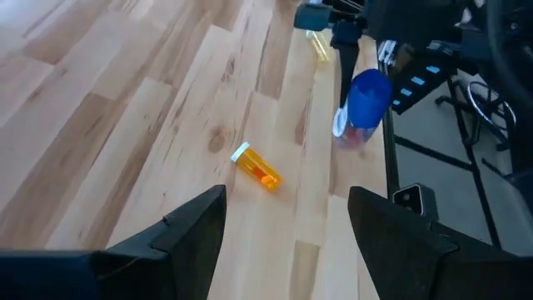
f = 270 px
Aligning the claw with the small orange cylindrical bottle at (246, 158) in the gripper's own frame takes 3.6 cm left and 6.0 cm down.
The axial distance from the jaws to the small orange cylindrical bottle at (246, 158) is 19.9 cm.
